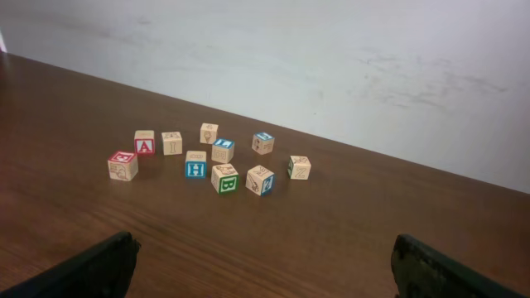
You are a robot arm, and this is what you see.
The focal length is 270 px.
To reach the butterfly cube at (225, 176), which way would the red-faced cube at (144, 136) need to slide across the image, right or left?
right
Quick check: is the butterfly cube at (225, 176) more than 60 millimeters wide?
no
